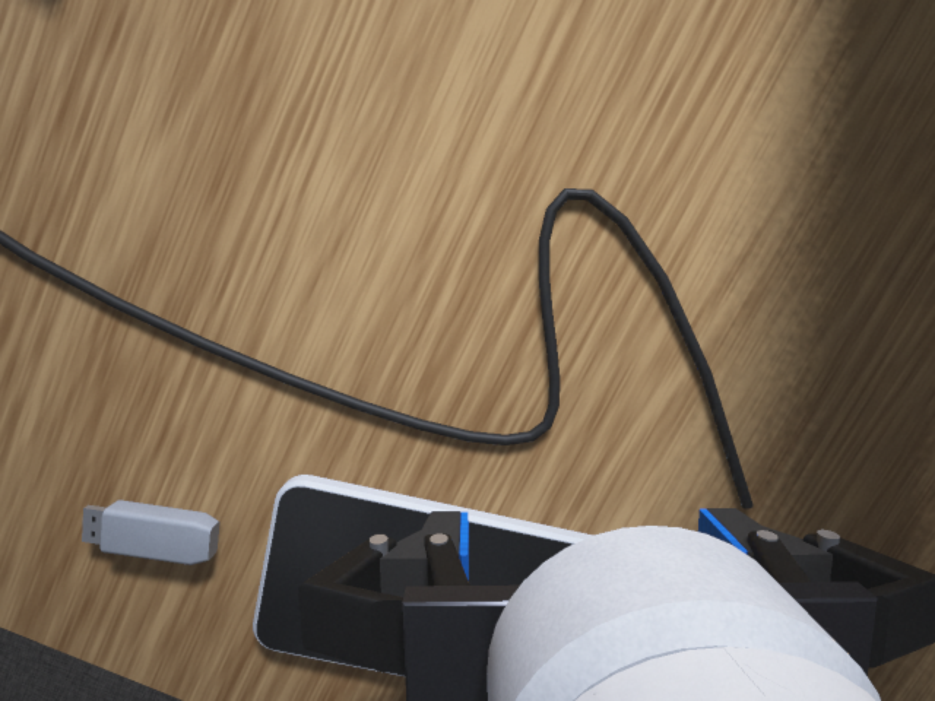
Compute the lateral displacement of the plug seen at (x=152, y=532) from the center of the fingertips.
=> Left by 15.3 centimetres
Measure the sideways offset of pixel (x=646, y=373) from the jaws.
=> Right by 3.4 centimetres
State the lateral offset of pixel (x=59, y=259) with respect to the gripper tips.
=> Left by 18.3 centimetres
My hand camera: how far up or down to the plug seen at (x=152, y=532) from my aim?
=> Down by 2.3 centimetres
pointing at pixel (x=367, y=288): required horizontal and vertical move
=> Left by 7.1 centimetres, up by 6.8 centimetres
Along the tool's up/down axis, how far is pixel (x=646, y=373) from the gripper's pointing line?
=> Up by 3.6 centimetres
